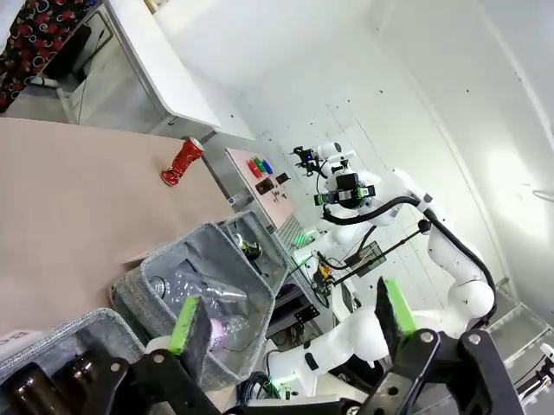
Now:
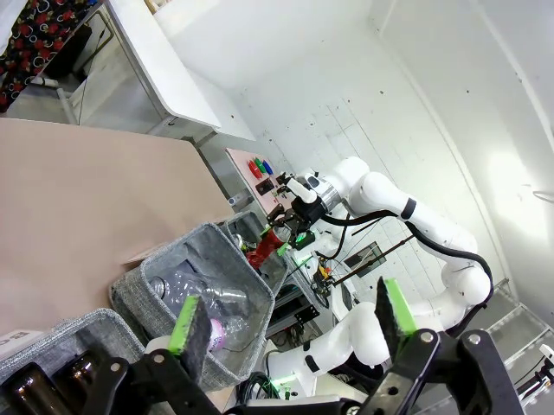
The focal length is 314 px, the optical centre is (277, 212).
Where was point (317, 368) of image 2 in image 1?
[317, 367]
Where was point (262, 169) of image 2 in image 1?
[262, 169]
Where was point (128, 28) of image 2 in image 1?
[127, 28]
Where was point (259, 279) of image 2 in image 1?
[259, 279]
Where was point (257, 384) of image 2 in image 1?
[257, 383]
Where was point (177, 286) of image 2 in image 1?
[178, 286]
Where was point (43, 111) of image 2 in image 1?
[43, 111]
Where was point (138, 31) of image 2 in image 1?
[138, 31]
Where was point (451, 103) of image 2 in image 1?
[451, 102]
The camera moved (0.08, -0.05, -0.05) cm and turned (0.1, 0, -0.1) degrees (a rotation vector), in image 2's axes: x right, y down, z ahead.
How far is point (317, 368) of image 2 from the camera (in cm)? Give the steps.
Match in image 1: (317, 367)
Lens distortion: too large to triangulate
Depth by eye ~ 83.3 cm
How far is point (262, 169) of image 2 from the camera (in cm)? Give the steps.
Match in image 1: (262, 169)
Lens distortion: small
Without the rotation = (262, 169) rotated by (-0.1, 0, 0.1) degrees = (262, 170)
Parallax in y = 170 - 169 = 1 px, too small to triangulate
Depth by eye ~ 242.6 cm
